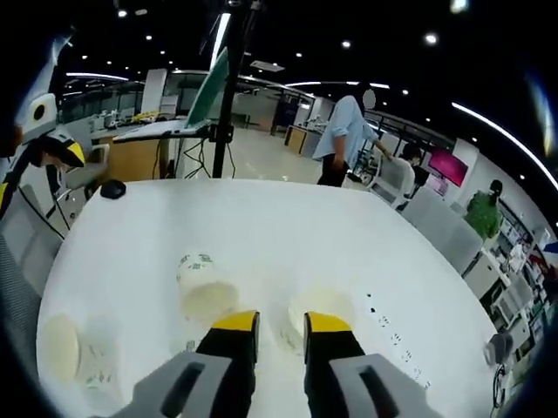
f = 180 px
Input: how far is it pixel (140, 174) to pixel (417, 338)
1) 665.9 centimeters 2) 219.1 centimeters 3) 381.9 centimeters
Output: 2)
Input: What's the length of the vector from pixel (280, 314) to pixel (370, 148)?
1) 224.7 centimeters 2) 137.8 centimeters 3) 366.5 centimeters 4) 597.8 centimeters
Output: 4)
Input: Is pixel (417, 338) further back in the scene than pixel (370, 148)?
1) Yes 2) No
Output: 2)
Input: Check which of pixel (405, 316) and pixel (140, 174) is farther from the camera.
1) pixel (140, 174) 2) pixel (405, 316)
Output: 1)
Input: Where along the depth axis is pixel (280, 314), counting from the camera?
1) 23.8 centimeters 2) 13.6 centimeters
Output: 1)
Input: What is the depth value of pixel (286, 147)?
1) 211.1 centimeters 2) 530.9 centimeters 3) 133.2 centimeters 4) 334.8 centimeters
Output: 2)
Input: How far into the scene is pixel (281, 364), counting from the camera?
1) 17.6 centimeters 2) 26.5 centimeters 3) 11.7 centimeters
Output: 1)
